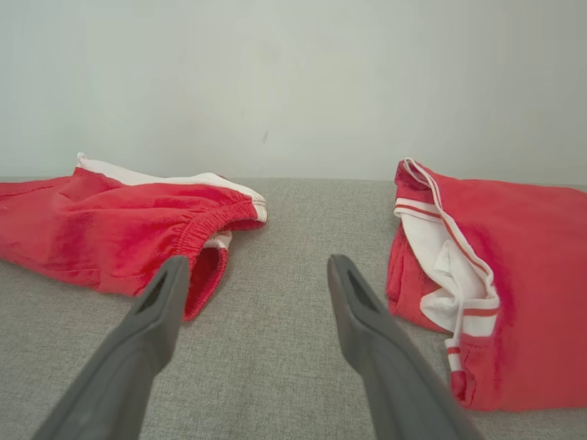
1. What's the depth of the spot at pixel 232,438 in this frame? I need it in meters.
0.157 meters
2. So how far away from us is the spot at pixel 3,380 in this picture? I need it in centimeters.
17.8 centimeters
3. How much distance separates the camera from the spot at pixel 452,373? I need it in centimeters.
17.7 centimeters
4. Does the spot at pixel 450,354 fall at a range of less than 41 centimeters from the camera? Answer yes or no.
yes
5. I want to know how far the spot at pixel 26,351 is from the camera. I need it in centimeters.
19.3 centimeters
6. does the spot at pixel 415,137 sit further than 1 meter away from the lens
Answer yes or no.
no
